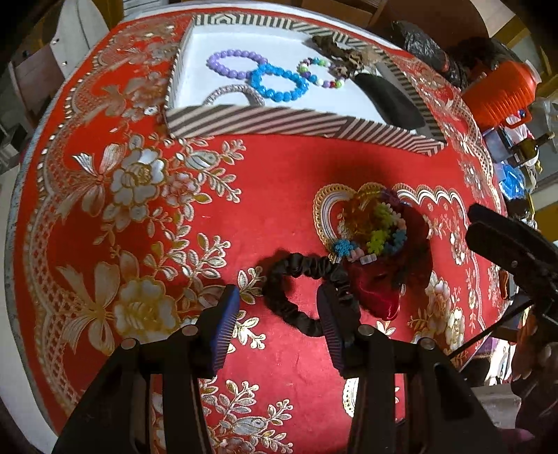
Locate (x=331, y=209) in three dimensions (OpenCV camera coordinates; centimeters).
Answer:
(4.2, -2.1, 17.1)

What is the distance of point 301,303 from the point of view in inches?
5.76

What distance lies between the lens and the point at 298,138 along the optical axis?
18.1cm

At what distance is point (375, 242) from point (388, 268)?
0.028 m

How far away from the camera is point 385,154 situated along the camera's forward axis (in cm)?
21.0

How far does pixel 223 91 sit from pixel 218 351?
0.207 m

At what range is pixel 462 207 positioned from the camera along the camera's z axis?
0.803ft

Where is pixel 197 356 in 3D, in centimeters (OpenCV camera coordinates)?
(-3.1, 4.6, 6.7)

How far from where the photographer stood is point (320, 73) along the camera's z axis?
0.715 feet

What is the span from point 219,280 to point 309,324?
6.6cm

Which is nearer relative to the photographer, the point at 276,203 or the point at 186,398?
the point at 186,398

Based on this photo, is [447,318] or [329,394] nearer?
[329,394]

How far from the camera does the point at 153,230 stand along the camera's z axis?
0.131 metres

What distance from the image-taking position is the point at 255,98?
0.573 ft

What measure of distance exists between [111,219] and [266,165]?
0.426ft

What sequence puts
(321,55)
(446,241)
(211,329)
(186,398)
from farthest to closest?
1. (321,55)
2. (446,241)
3. (211,329)
4. (186,398)

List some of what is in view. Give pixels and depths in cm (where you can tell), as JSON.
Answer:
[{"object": "black scrunchie", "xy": [296, 286], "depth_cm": 14.8}, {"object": "multicolour bracelet", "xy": [321, 73]}, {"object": "silver bangle", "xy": [230, 93]}, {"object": "black pouch", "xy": [391, 101], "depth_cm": 21.4}, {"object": "orange container", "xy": [499, 91]}, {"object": "dark red scrunchie", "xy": [377, 290], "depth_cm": 15.0}]

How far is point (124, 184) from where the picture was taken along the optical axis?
0.430 ft
